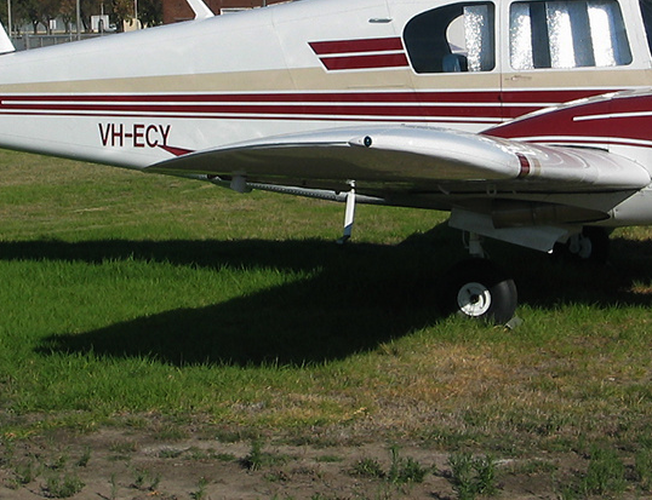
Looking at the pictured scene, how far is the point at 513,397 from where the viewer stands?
7.16m

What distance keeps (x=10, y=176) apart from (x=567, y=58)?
38.5 ft

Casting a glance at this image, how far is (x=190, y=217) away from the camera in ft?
45.1

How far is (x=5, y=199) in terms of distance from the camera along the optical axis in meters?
15.7

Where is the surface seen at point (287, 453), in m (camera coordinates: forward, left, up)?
(6.35, 0.20, -1.08)

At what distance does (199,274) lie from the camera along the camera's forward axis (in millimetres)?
10472

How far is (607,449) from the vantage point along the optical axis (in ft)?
20.2

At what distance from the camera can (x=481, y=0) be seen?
8.76 m

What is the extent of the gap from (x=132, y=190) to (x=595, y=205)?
30.8ft

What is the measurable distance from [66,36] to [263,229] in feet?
144

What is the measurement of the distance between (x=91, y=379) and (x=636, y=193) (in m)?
3.94

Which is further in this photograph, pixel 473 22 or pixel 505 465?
pixel 473 22

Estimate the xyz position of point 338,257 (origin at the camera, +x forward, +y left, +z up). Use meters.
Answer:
(11.15, -0.12, -0.06)

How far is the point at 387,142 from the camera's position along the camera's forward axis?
22.7 feet

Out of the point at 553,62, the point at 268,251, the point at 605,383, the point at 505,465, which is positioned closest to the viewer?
the point at 505,465

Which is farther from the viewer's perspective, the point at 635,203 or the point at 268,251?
the point at 268,251

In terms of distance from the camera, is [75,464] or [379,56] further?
[379,56]

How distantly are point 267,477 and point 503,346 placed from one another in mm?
2780

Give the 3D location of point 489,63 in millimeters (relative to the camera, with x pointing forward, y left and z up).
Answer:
(8770, -1250, 1430)

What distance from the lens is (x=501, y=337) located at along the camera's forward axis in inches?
334

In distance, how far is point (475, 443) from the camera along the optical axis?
6.38m

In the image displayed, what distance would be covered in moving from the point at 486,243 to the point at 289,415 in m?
5.08

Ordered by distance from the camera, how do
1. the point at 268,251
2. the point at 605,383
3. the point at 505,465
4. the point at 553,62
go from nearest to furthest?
the point at 505,465
the point at 605,383
the point at 553,62
the point at 268,251
